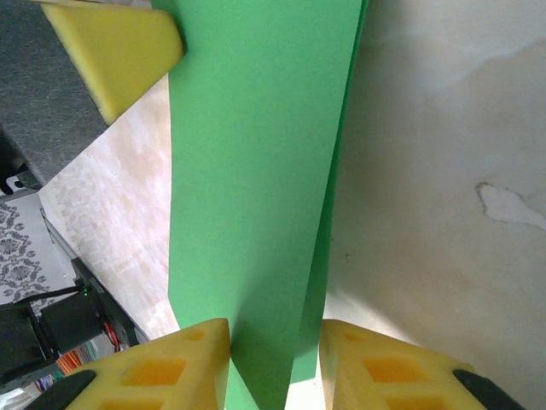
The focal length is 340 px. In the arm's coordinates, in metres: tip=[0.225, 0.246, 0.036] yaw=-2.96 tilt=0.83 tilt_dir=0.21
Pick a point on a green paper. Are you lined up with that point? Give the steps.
Green paper: pixel (258, 83)
Going straight down, the gripper lands at: (275, 335)
Gap right in the image ≈ -0.028 m
Gap up in the image ≈ 0.062 m
Image right, in the arm's axes = (cos(yaw), sin(yaw)) = (cos(-2.96), sin(-2.96)) = (-0.984, -0.181)
Image up, in the arm's axes = (-sin(yaw), cos(yaw)) = (0.181, -0.984)
Move = gap right × image right + gap up × image up = -0.028 × (-0.984, -0.181) + 0.062 × (0.181, -0.984) = (0.039, -0.056) m
Target = tip + move = (0.225, 0.246) + (0.039, -0.056) = (0.264, 0.190) m
Distance to move = √(0.039² + (-0.056)²) = 0.068 m
Lined up (within 0.02 m)? 0.068 ≥ 0.02, so no
